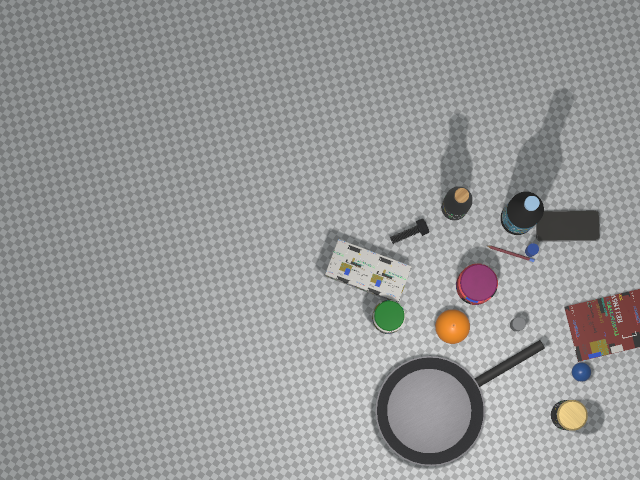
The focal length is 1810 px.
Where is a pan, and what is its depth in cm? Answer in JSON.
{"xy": [436, 407], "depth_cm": 401.6}
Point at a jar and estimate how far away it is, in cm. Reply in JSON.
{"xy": [388, 316], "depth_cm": 393.2}
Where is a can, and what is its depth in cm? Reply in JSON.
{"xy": [569, 415], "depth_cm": 389.5}
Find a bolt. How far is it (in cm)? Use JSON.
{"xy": [414, 230], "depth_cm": 403.5}
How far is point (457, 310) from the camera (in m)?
3.993
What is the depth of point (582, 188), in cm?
406.4
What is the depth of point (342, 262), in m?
3.991
